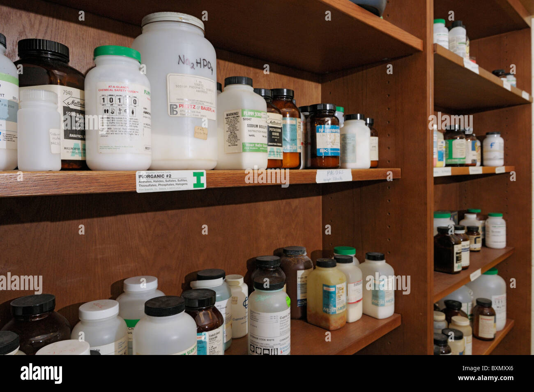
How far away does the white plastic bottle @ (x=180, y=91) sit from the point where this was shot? approximately 747 millimetres
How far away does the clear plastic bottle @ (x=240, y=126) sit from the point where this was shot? approximately 857 millimetres
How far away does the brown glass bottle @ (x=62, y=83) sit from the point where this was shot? approximately 698 millimetres
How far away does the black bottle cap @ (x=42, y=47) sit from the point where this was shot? approximately 690 millimetres
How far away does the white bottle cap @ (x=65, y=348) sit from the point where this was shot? approximately 674 millimetres
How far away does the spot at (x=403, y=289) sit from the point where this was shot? approximately 1244 millimetres
